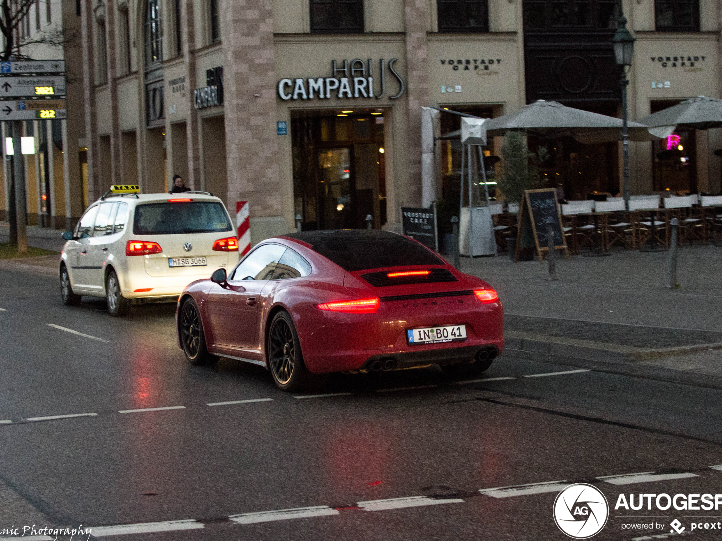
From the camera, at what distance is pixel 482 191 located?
25358mm

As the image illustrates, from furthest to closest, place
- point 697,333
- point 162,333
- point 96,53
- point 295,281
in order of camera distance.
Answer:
point 96,53
point 162,333
point 697,333
point 295,281

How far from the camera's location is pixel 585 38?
2735cm

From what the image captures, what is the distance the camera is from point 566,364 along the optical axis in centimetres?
973

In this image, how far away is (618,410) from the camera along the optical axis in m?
7.46

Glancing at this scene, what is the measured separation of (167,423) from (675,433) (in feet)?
11.7

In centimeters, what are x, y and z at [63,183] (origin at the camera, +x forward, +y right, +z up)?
(4628, -1362, 399)

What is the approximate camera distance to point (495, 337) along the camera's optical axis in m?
8.46

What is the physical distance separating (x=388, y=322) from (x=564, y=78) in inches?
822

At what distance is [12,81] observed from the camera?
28.1 metres

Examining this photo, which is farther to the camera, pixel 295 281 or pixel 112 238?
pixel 112 238

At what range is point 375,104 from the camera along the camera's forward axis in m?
26.2

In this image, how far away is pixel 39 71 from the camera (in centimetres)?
2815

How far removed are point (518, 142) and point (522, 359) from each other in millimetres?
11239

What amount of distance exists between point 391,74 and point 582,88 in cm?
532

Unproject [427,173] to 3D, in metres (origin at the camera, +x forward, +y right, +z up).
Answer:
(24.95, 1.63, 2.38)

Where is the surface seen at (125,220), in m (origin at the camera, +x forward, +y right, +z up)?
(14.79, -3.43, 0.73)

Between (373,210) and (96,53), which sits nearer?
(373,210)

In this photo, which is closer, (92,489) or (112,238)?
(92,489)

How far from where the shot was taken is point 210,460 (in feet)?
20.6

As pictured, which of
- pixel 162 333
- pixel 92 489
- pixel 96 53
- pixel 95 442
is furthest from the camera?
pixel 96 53

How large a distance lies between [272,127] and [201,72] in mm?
4282

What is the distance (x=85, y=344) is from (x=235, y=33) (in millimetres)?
15329
